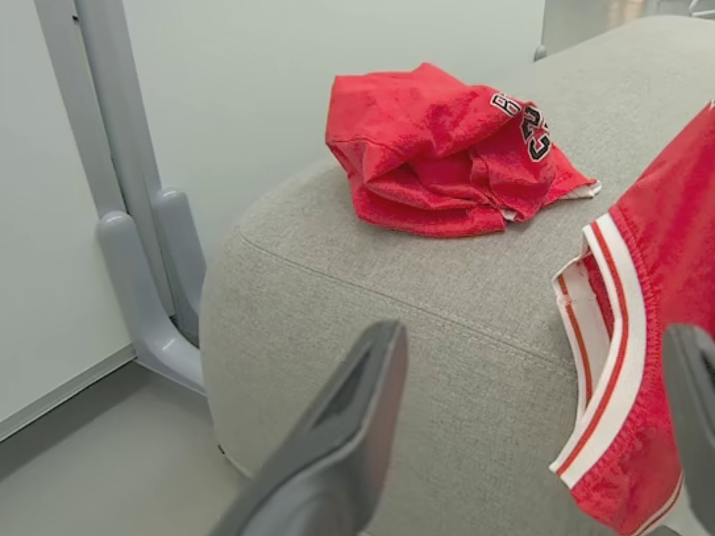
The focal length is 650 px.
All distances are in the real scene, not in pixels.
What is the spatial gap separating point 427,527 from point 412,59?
806 mm

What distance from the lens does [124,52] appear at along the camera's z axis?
70.7cm

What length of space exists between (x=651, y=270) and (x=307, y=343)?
26.0 centimetres

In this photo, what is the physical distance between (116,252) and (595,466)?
0.61 meters

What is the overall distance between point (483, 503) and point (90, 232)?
0.51 m

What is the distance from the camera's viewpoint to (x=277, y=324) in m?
0.48

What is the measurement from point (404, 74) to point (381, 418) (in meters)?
0.46

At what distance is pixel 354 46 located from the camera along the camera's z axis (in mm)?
955

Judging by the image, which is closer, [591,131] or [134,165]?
[591,131]

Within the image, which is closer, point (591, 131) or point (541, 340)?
point (541, 340)

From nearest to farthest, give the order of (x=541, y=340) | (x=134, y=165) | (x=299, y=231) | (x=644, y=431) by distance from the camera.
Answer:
(x=644, y=431) → (x=541, y=340) → (x=299, y=231) → (x=134, y=165)

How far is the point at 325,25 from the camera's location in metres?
0.90

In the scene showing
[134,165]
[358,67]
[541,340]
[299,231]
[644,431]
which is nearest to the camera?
[644,431]

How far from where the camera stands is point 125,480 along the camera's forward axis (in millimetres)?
729

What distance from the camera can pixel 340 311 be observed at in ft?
1.48

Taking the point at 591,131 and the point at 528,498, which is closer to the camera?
the point at 528,498

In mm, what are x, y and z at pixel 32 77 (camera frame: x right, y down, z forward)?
(-278, -167, 647)

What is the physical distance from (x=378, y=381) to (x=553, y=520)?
33.3 centimetres

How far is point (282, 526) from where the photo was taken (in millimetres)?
71

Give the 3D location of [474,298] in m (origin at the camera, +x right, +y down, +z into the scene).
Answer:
(0.075, 0.019, 0.410)

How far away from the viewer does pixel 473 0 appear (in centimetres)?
114.8

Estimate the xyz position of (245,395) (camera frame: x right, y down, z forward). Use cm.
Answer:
(-8.4, 10.0, 53.0)

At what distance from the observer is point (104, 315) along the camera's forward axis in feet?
2.53
